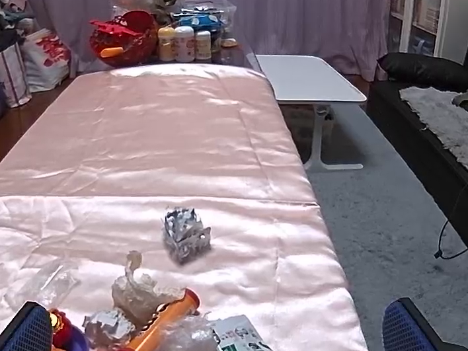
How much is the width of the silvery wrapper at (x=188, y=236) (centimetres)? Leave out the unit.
4.8
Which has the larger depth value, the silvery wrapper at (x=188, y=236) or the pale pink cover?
pale pink cover
